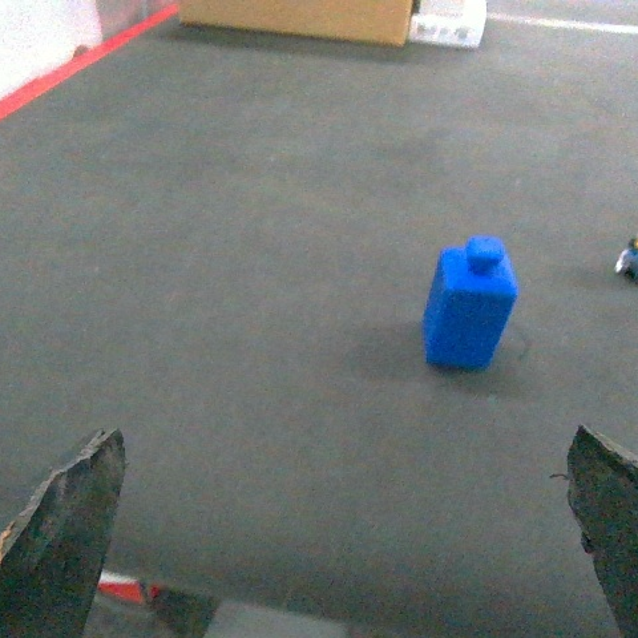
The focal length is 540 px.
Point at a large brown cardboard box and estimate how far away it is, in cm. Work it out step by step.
Location: (376, 23)
Edge pixels: (181, 22), (408, 22)
Span in pixels = 408 - 181 = 227 px
Real span ≈ 45.3 cm
Depth = focal length · real span / span in pixels = 540 · 45.3 / 227 = 107.8 cm
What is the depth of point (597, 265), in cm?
49.5
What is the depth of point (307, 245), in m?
0.51
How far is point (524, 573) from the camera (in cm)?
28.7
